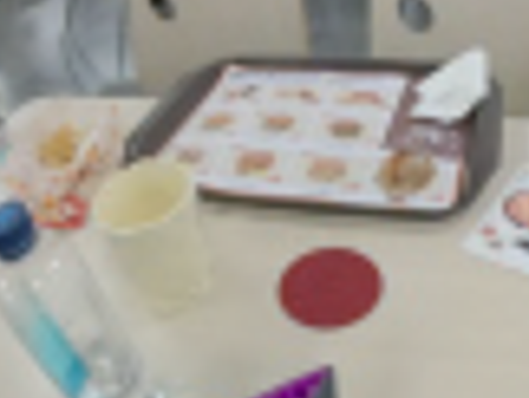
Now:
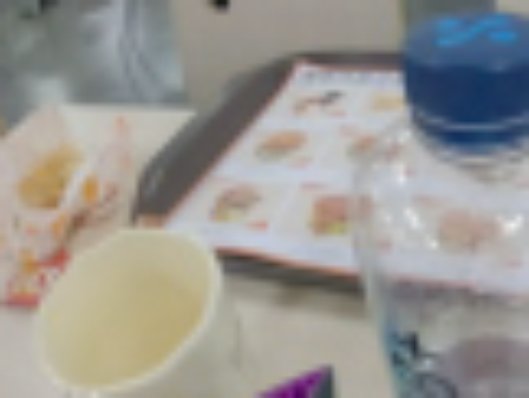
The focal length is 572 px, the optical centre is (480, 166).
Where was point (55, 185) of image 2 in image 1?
[67, 149]
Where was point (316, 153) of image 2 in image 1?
[240, 126]
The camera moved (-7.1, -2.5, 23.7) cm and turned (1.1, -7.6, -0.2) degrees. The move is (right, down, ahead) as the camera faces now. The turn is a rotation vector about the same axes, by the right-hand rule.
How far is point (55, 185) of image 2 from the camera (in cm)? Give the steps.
In image 1: (67, 149)
Lens distortion: too large to triangulate
Depth ≈ 36.5 cm
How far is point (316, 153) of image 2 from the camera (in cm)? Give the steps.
In image 1: (240, 126)
Lens distortion: too large to triangulate
Depth ≈ 43.9 cm
